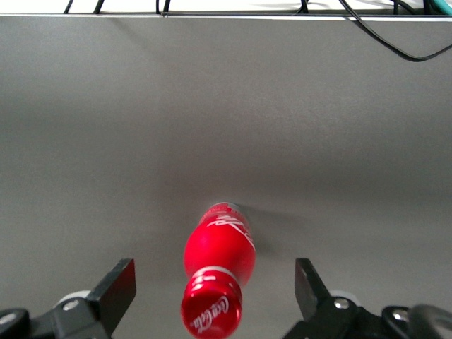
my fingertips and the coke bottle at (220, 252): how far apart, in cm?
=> 0.8 centimetres
